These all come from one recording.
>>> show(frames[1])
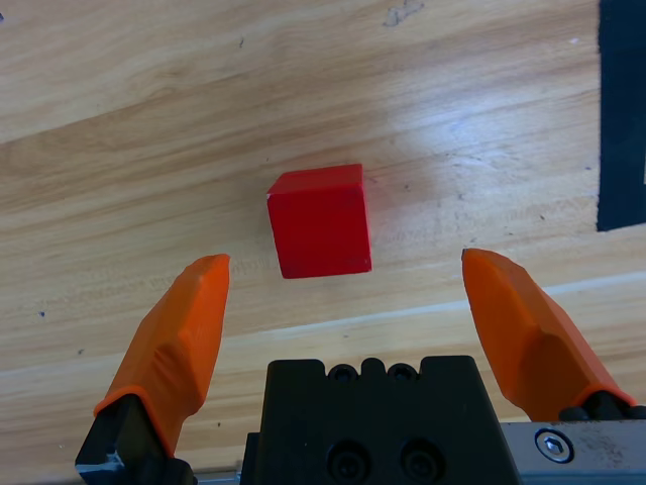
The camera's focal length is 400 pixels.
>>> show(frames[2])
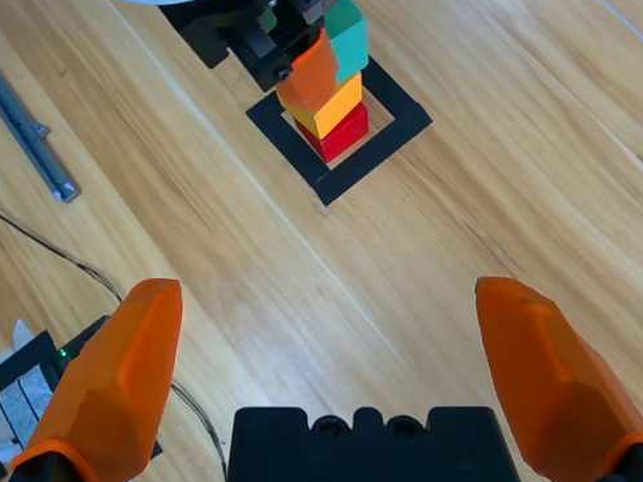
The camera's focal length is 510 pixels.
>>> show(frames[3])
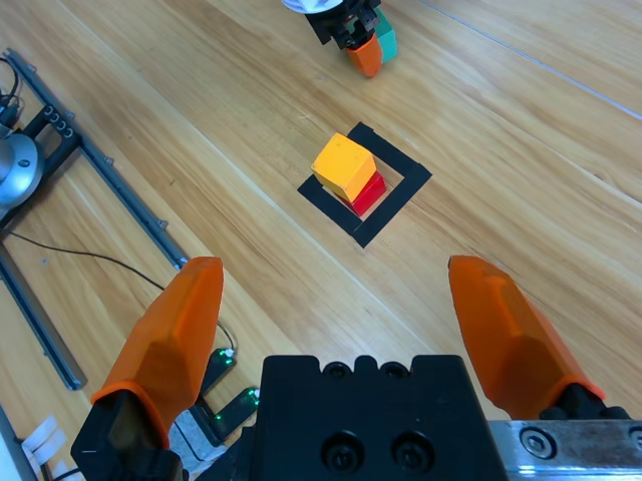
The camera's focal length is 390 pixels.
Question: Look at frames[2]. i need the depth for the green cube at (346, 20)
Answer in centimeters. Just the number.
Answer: 24.5

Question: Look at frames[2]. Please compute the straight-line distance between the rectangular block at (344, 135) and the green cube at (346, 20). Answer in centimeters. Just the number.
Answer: 12.4

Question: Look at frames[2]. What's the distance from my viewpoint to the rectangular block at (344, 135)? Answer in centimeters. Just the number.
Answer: 36.6

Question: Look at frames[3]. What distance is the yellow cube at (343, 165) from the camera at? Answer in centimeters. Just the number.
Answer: 34.0

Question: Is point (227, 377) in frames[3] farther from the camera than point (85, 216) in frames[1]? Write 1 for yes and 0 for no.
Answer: 1

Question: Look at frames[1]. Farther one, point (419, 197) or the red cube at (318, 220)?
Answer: point (419, 197)

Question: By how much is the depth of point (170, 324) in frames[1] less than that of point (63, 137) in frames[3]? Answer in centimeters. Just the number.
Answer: 42.7

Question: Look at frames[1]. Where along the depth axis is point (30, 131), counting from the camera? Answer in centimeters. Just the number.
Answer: 20.4

